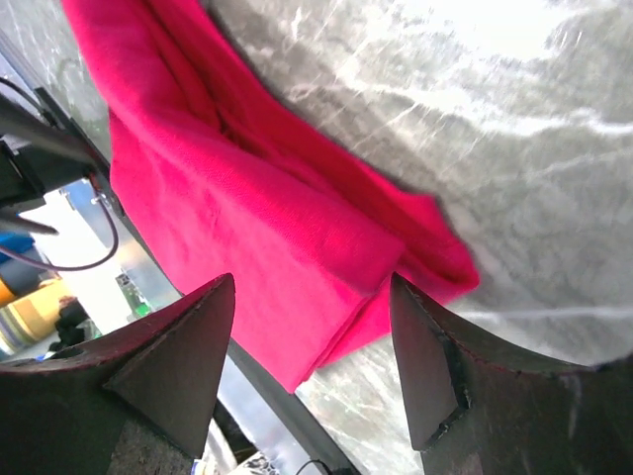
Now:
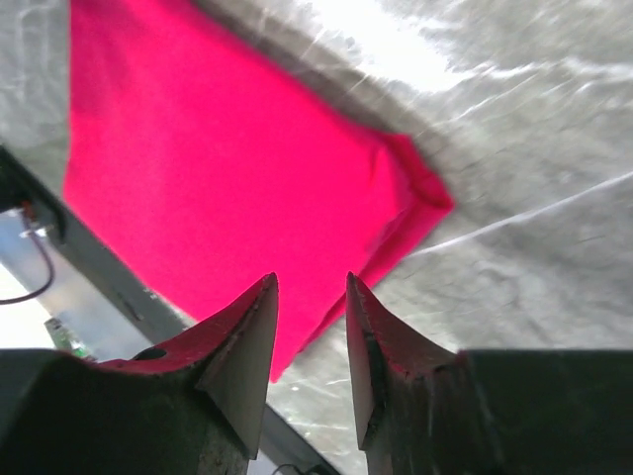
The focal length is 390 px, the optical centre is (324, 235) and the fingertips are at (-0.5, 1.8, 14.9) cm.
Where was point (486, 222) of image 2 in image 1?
[556, 305]
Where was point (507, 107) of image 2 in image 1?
[610, 174]
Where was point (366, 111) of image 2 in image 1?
[407, 151]
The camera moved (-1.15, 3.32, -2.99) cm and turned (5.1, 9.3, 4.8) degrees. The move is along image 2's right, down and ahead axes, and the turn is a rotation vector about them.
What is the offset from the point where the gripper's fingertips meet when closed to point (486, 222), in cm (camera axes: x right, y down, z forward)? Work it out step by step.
Same point in image 1: (556, 305)
Lens distortion: small
Corrected for the turn = (556, 305) rotated by (-5.1, -9.3, -4.8) degrees = (486, 318)
Shift in y = 318 − 222 = 96 px
Pixels from centre = 318 − 235 = 83 px
Depth = (focal length × move down − pixels from centre × move ahead) / shift = (390 × 3.32 − 83 × (-2.99)) / 96 = (1294.8 − (-248.17)) / 96 = 1542.97 / 96 = 16.1 cm
Right of the camera = (x − centre x) × depth / focal length = (486 − 324) × 16.1 / 390 = 6.7 cm
Down from the camera = (y − centre y) × depth / focal length = (222 − 235) × 16.1 / 390 = -0.5 cm
Offset = (right, down, depth) − fingertips = (6.7, -0.5, 16.1) − (-0.5, 1.8, 14.9) = (7.2, -2.3, 1.2) cm
Would the fingertips close on that exact spot? no
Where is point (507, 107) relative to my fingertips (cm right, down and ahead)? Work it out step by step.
Same point in image 1: (610, 174)
Lens distortion: small
Corrected for the turn = (610, 174) rotated by (-5.1, -9.3, -4.8) degrees = (516, 195)
Shift in y = 195 − 107 = 88 px
Pixels from centre = 195 − 235 = -40 px
Depth = (focal length × move down − pixels from centre × move ahead) / shift = (390 × 3.32 − (-40) × (-2.99)) / 88 = (1294.8 − 119.6) / 88 = 1175.2 / 88 = 13.4 cm
Right of the camera = (x − centre x) × depth / focal length = (507 − 324) × 13.4 / 390 = 6.3 cm
Down from the camera = (y − centre y) × depth / focal length = (107 − 235) × 13.4 / 390 = -4.4 cm
Offset = (right, down, depth) − fingertips = (6.3, -4.4, 13.4) − (-0.5, 1.8, 14.9) = (6.8, -6.2, -1.5) cm
Would the fingertips close on that exact spot? no
